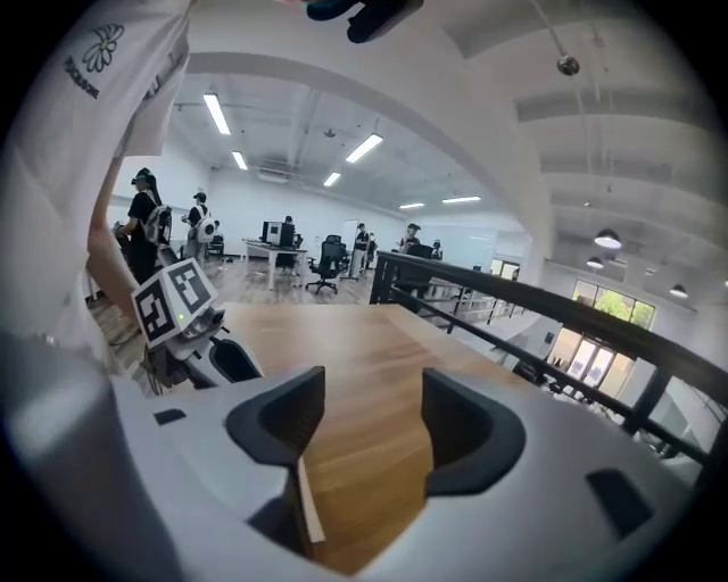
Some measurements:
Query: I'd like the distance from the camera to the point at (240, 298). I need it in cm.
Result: 226.5
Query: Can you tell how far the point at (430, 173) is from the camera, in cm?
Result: 420.6
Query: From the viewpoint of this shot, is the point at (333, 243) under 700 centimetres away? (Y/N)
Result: Y.
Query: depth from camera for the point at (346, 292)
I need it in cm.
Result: 358.2
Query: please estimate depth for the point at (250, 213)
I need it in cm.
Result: 484.1
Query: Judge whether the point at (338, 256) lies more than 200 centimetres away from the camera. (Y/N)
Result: Y.
